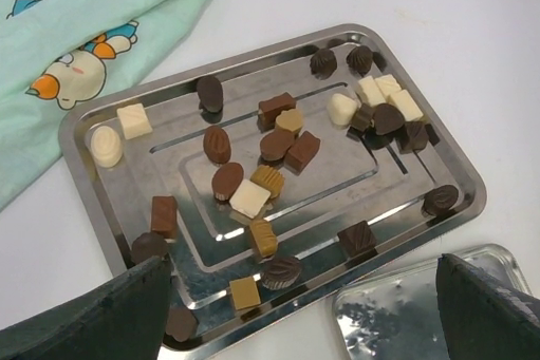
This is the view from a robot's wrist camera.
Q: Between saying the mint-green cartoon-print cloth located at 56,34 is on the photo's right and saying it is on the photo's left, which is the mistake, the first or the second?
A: The first
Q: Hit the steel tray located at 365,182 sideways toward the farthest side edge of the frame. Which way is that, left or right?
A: Left
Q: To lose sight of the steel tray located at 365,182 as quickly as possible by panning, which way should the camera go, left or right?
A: Left
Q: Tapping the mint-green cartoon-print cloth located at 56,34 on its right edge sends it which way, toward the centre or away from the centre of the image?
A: Away from the centre
